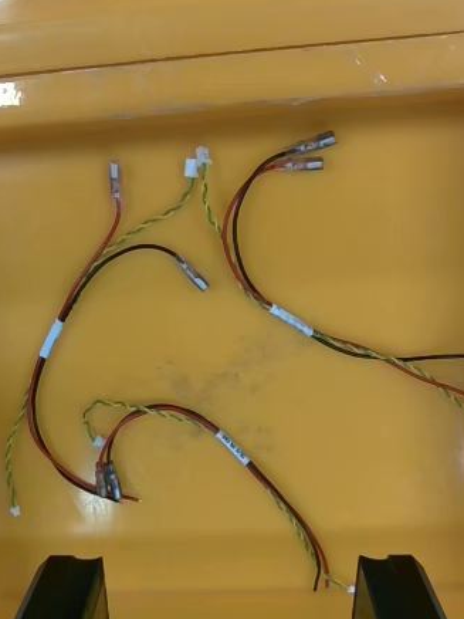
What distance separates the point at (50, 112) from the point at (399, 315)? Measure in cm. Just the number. 17.9
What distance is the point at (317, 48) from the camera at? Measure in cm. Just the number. 17.5
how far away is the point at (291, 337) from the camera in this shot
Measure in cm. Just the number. 27.7
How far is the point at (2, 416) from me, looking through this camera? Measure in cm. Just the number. 30.1
